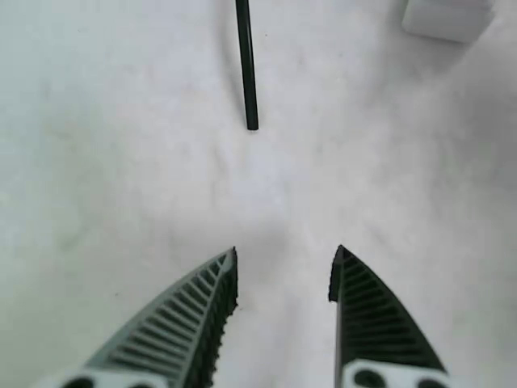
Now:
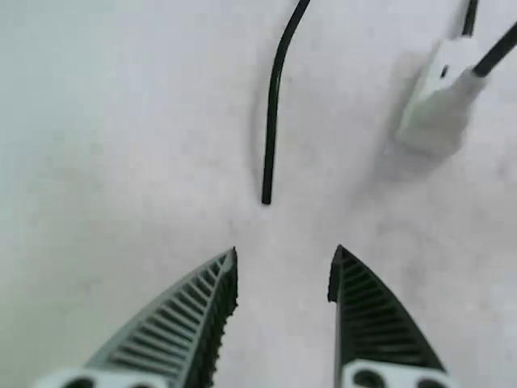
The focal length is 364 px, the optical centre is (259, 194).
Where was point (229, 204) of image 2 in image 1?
[209, 136]
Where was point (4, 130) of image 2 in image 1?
out of view
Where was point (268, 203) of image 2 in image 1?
[255, 129]
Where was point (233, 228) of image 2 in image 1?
[216, 163]
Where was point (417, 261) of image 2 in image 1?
[439, 177]
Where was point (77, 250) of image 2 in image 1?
[45, 209]
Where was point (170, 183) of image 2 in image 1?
[138, 118]
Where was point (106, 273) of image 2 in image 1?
[81, 230]
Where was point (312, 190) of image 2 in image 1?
[305, 106]
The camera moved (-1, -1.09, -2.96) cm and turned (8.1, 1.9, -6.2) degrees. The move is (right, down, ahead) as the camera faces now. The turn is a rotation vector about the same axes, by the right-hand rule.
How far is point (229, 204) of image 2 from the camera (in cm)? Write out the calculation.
In image 1: (209, 136)
Lens distortion: small
Corrected for the turn = (209, 136) rotated by (-8.1, -1.9, 6.2) degrees = (201, 182)
Shift in x = 201 - 229 = -28 px
Pixels from centre = 201 - 259 = -58 px
Depth = (focal length × move right - pixels from centre × move ahead) / shift = (364 × (-1) - (-58) × (-2.96)) / (-28) = (-364 - 171.68) / (-28) = -535.68 / (-28) = 19.1 cm
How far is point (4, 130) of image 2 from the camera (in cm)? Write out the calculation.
In image 1: out of view, so can't triangulate
Depth by eye ≈ 21.9 cm
